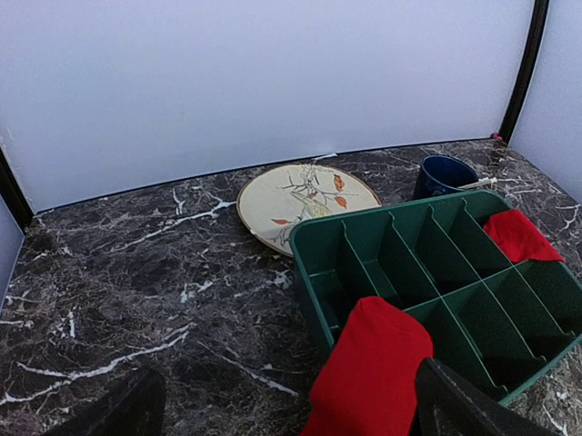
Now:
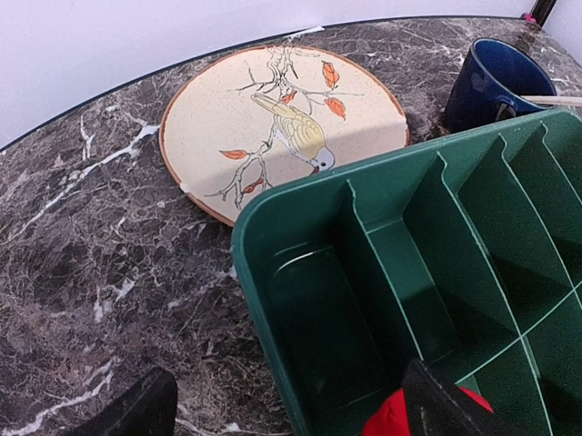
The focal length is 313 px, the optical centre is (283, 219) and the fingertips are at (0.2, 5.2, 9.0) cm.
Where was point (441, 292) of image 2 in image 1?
[401, 297]
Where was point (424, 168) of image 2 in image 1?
[383, 222]
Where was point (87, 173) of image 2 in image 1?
[180, 222]
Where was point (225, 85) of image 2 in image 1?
[275, 184]
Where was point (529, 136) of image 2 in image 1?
[456, 208]
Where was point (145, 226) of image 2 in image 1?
[222, 254]
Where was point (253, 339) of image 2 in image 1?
[286, 316]
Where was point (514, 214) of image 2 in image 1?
[443, 251]
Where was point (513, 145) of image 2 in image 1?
[442, 213]
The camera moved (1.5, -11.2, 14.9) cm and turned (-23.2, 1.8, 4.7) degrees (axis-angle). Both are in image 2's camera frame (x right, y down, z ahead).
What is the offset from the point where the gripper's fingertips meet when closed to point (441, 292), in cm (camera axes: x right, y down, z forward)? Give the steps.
In image 1: (401, 297)
Lens distortion: noticeable, but triangulation still works here
Without the rotation = (401, 297) rotated by (23.2, -1.8, -4.7) degrees = (389, 159)
Parallax in y = 159 - 292 = -133 px
Pixels from centre = 159 - 219 = -60 px
Depth = (focal length * move down - pixels from centre * move ahead) / parallax = (313 * (-11.2) - (-60) * 14.9) / (-133) = (-3505.6 - (-894)) / (-133) = -2611.6 / (-133) = 19.6 cm
Right of the camera ~ 11.0 cm
Down from the camera ~ 5.1 cm
From the fingertips = (right, down, depth) - fingertips = (11.0, 5.1, 19.6) - (0.2, 5.2, 9.0) = (10.8, -0.1, 10.6) cm
Between the fingers? no
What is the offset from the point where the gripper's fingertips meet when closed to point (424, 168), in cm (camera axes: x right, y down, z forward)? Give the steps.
In image 1: (383, 222)
Lens distortion: noticeable, but triangulation still works here
Without the rotation = (383, 222) rotated by (23.2, -1.8, -4.7) degrees = (375, 80)
Parallax in y = 80 - 168 = -88 px
Pixels from centre = 80 - 219 = -139 px
Depth = (focal length * move down - pixels from centre * move ahead) / parallax = (313 * (-11.2) - (-139) * 14.9) / (-88) = (-3505.6 - (-2071.1)) / (-88) = -1434.5 / (-88) = 16.3 cm
Right of the camera ~ 8.0 cm
Down from the camera ~ -2.9 cm
From the fingertips = (right, down, depth) - fingertips = (8.0, -2.9, 16.3) - (0.2, 5.2, 9.0) = (7.8, -8.1, 7.3) cm
Between the fingers? no
